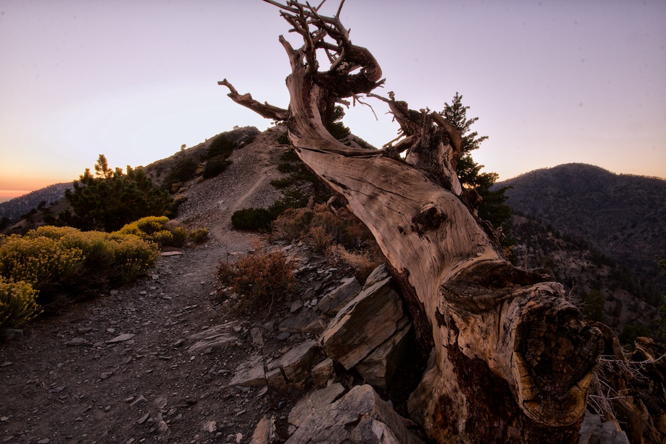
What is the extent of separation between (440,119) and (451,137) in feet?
1.23

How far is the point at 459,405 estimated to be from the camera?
229 centimetres

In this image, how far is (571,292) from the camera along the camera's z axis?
2779mm

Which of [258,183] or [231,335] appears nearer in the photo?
[231,335]

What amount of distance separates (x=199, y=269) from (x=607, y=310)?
4616 centimetres

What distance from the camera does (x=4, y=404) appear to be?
11.3 ft

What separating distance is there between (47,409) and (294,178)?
1093 cm

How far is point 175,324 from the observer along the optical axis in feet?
17.9

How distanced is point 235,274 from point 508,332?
516 cm

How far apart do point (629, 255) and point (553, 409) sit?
2919 inches

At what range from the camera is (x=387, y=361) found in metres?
3.12

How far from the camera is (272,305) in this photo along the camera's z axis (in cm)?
508

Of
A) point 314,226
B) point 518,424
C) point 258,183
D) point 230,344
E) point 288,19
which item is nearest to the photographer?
point 518,424

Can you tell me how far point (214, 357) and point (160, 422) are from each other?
3.72 feet

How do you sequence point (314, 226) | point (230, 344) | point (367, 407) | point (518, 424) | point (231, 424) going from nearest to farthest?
point (518, 424) → point (367, 407) → point (231, 424) → point (230, 344) → point (314, 226)

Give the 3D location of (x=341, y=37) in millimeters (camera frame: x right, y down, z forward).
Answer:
(193, -4380, 6730)

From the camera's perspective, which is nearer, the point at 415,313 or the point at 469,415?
the point at 469,415

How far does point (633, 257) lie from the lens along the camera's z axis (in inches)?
2024

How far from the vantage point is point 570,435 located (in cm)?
179

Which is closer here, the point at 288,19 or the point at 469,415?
the point at 469,415

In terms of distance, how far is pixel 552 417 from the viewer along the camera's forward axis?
5.28ft

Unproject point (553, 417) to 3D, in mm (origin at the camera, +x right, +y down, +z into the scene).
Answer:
(1247, 1109, 1607)

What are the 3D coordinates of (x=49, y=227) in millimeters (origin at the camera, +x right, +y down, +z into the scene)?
(-7477, 137, 7492)
